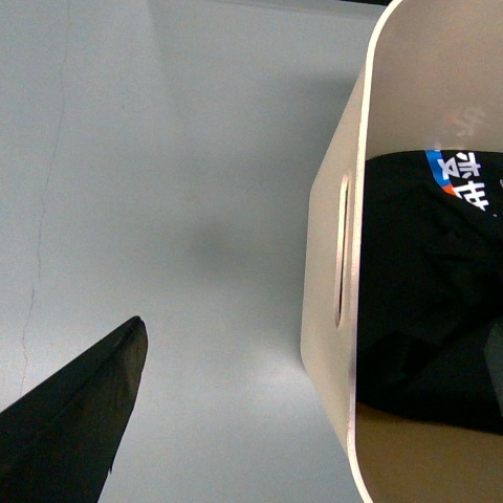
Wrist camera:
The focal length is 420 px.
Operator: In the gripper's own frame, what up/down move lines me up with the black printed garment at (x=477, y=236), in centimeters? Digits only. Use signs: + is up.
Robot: -9
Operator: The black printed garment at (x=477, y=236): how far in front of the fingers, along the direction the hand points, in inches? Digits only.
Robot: 9
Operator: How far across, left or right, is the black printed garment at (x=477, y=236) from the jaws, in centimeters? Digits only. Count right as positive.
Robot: +16
